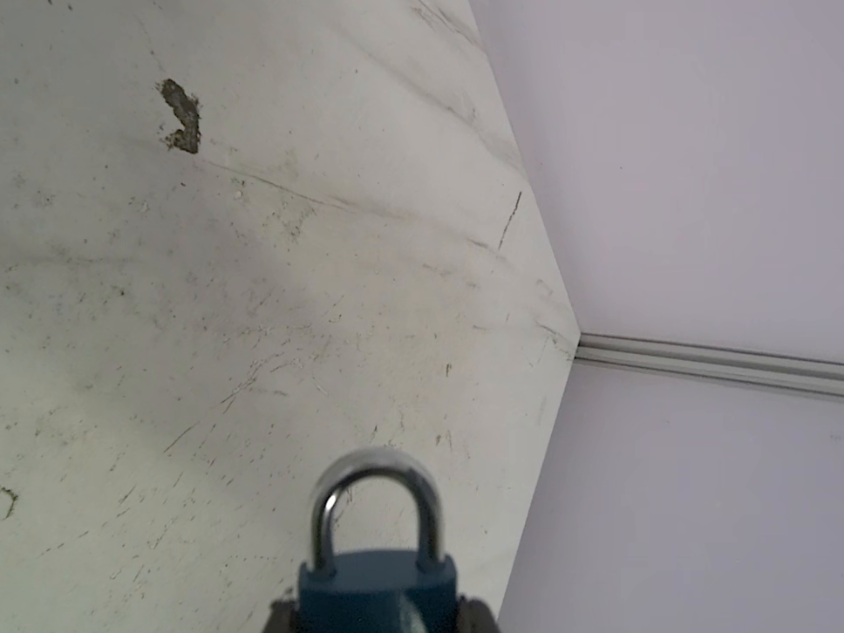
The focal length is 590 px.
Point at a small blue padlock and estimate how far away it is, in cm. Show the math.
Pixel: (377, 601)
Opposite edges: (298, 595), (456, 595)
Size in pixels = 456 − 298 = 158 px
Actual size ≈ 2.3 cm
Distance = focal length × actual size / size in pixels = 590 × 2.3 / 158 = 8.6 cm
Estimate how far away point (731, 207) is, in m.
0.56
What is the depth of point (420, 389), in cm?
46.5
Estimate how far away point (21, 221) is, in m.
0.22
